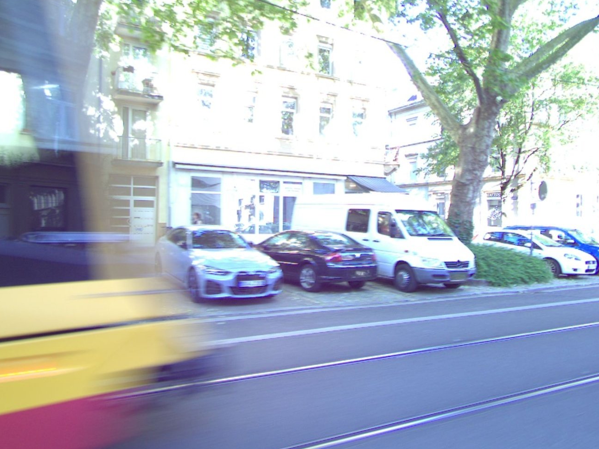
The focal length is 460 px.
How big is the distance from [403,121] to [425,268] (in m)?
36.2

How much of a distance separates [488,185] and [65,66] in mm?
39199

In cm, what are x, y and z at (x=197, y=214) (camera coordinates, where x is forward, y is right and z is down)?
(227, -52, -5)

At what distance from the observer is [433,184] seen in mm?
42051

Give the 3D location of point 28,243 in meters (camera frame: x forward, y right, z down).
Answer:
(1.77, -1.11, 0.07)

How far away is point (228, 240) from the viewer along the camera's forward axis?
8.10 feet

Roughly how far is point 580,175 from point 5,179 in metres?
44.9

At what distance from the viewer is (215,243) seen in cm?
251

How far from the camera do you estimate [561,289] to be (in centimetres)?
1236

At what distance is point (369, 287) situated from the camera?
11850 mm

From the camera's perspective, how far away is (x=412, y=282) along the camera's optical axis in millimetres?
11636

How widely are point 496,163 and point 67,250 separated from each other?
35125 millimetres

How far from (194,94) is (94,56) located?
1.89 ft

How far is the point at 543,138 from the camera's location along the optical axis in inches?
1079

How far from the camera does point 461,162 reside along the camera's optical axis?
14.9 meters

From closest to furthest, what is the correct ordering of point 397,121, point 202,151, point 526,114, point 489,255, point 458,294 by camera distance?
point 202,151
point 458,294
point 489,255
point 526,114
point 397,121

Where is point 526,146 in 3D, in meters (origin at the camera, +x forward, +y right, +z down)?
(31.14, 14.60, -4.89)

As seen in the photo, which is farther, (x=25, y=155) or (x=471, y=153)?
(x=471, y=153)

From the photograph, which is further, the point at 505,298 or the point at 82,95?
the point at 505,298

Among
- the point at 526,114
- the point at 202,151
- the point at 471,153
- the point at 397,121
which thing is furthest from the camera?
the point at 397,121

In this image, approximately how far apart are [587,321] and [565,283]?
6960 millimetres

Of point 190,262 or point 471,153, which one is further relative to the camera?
point 471,153

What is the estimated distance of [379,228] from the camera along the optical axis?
12930 millimetres
